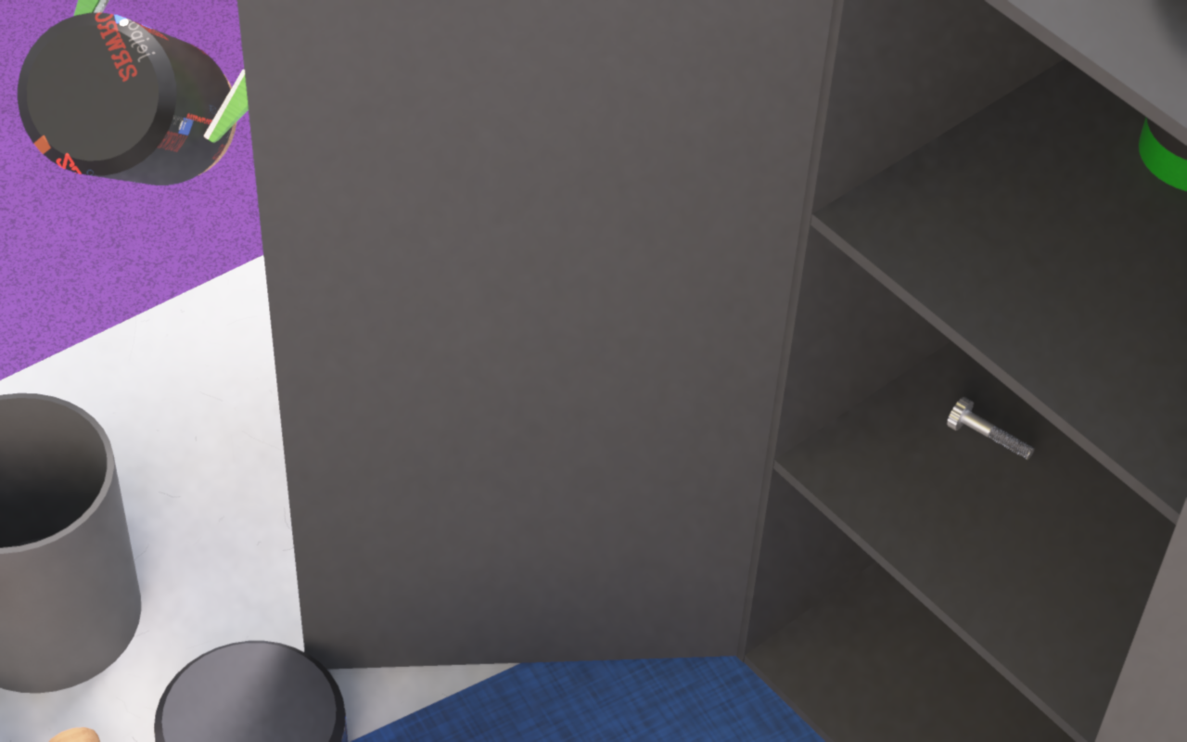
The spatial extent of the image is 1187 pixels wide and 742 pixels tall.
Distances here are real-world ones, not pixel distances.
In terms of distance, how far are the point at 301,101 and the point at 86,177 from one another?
1.737 meters

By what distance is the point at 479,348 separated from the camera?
3.061ft

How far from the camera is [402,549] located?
1.032 meters

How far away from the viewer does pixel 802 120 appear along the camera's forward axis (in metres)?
0.849

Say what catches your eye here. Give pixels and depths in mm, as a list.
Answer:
- jar (121, 101): 976 mm

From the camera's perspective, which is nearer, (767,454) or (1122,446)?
(1122,446)

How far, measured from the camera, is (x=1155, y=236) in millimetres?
883

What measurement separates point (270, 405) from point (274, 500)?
6.1cm

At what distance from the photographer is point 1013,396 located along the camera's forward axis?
102.5cm

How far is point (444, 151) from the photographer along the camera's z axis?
0.849 m

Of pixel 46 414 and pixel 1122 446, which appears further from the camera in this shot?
pixel 46 414

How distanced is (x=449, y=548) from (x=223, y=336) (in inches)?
10.22

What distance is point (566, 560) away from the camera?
3.433 ft

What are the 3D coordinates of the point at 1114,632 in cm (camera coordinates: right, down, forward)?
(21.0, 10.5, 94.6)

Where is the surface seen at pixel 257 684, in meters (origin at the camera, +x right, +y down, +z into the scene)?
(-0.151, 0.141, 1.057)

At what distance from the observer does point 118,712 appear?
3.560ft

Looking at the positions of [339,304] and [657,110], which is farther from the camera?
[339,304]

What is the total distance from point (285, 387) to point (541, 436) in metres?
0.110
